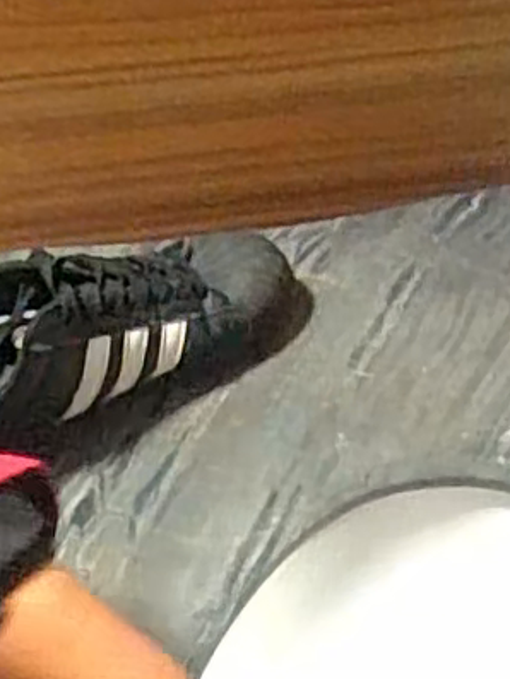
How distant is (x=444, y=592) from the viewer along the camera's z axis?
0.61m

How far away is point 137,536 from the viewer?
0.55 m

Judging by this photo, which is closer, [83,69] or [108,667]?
[108,667]

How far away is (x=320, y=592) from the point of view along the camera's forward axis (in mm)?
614

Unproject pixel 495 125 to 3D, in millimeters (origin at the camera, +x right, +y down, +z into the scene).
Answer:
(285, -247, 1179)

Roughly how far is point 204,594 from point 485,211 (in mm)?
354

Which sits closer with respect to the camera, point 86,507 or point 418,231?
point 86,507

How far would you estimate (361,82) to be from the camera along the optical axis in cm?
115.0

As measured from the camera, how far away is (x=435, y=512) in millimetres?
591

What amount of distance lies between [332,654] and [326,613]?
0.03 meters

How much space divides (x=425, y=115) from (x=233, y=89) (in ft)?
0.74

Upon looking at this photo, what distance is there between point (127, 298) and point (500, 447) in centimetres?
23.7

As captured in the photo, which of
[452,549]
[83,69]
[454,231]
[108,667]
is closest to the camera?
[108,667]

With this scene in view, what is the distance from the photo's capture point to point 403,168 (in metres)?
1.23

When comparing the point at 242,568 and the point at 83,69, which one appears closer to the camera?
the point at 242,568

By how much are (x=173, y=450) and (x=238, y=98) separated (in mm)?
644

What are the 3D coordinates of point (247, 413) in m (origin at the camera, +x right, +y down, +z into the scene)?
(-0.005, 0.047, 0.609)

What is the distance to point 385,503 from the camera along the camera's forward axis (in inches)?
23.01

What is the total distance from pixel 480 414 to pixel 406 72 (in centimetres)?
64.6

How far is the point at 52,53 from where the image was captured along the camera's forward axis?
107.4cm

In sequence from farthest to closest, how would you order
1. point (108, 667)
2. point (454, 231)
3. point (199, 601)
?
point (454, 231), point (199, 601), point (108, 667)

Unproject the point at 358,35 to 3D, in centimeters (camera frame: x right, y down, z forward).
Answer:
(11.6, -31.9, 111.3)

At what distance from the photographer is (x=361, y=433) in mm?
592
